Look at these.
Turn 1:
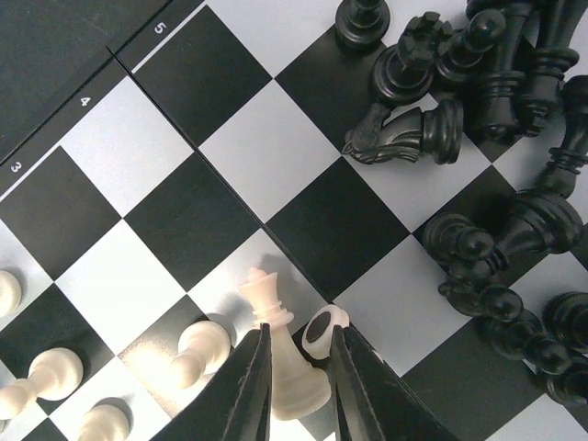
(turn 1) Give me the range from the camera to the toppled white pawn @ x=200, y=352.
Around 9.9 cm.
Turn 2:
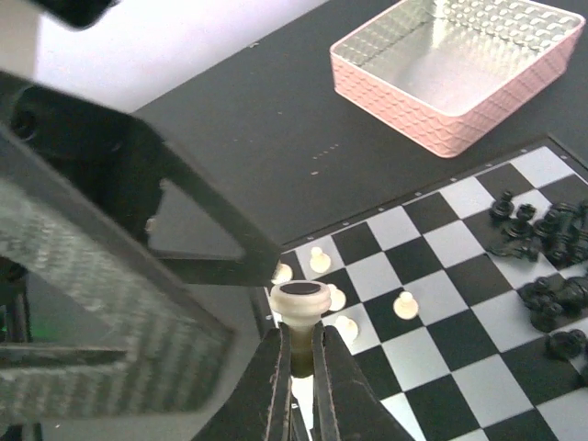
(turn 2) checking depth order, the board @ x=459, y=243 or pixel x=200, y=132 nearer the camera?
The board @ x=459, y=243.
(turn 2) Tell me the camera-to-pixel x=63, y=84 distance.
Around 50.5 cm.
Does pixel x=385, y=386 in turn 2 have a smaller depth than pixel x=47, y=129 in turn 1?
No.
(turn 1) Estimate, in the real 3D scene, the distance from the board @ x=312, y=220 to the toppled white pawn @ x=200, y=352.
Around 4.9 cm.
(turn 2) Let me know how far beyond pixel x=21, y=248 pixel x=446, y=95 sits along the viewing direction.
Around 31.6 cm.
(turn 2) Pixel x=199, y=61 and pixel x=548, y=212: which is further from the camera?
Pixel x=199, y=61.
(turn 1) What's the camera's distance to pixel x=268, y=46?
Around 10.9 cm.
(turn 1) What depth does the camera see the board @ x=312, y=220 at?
Around 11.0 cm.
